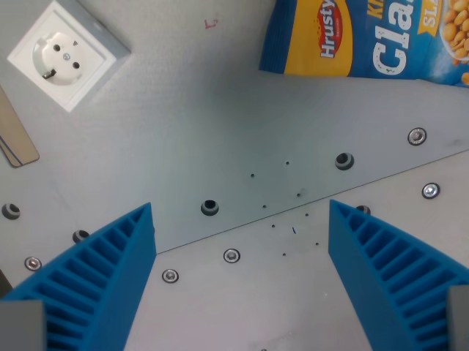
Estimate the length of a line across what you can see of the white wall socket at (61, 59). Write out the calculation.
Actual size ≈ 7.3 cm
Endpoints: (38, 86), (97, 21)
Size in the image = sqrt((97 - 38)^2 + (86 - 21)^2) = 88 px
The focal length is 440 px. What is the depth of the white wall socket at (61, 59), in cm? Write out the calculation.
Distance from the camera = focal length * actual size / size in the image = 440 * 7.3 / 88 = 36.5 cm
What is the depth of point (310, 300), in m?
0.51
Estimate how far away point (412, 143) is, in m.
0.43
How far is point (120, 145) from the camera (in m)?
0.43
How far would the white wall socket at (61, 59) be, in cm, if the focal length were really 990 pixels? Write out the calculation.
Distance from the camera = focal length * actual size / size in the image = 990 * 7.3 / 88 = 82.1 cm
